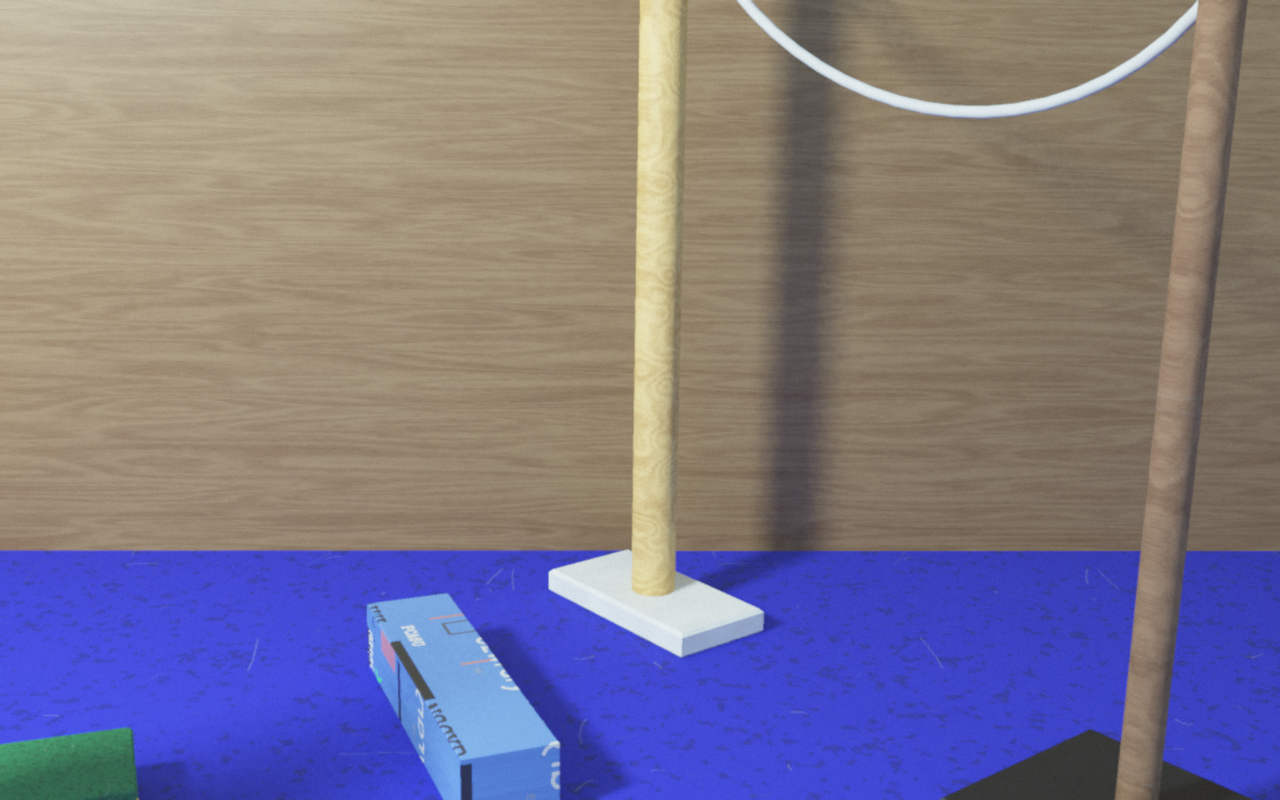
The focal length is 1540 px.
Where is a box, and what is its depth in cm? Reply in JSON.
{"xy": [460, 703], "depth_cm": 71.7}
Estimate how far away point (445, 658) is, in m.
0.766
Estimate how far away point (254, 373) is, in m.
0.981
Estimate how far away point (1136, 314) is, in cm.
99.4
